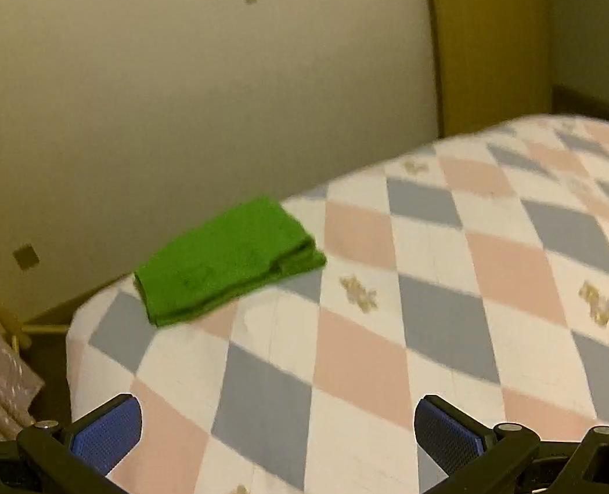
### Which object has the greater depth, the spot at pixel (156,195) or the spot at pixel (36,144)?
The spot at pixel (156,195)

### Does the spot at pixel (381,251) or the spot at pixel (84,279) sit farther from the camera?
The spot at pixel (84,279)

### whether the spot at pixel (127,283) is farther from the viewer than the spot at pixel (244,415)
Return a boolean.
True

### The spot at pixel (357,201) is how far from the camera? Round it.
83 centimetres

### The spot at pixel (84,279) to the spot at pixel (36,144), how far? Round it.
58 centimetres

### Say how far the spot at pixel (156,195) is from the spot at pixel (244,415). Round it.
125 centimetres

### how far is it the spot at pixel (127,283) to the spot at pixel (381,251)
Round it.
45 centimetres

